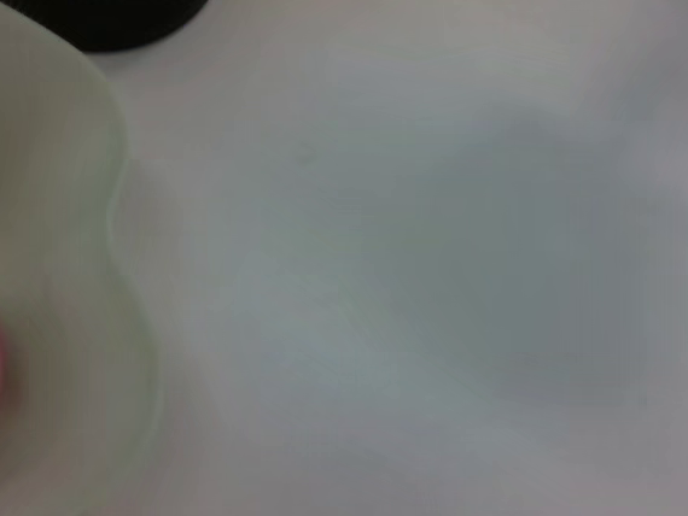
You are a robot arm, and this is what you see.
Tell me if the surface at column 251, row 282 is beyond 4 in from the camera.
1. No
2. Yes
2. Yes

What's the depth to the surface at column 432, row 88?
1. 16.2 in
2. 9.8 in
2. 9.8 in

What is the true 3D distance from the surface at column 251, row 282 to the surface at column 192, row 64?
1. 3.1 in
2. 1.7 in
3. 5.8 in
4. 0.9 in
1. 3.1 in

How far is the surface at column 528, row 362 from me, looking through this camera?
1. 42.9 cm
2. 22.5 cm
2. 22.5 cm

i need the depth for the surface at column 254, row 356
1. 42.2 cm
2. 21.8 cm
2. 21.8 cm

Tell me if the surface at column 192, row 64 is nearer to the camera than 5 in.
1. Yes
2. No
2. No

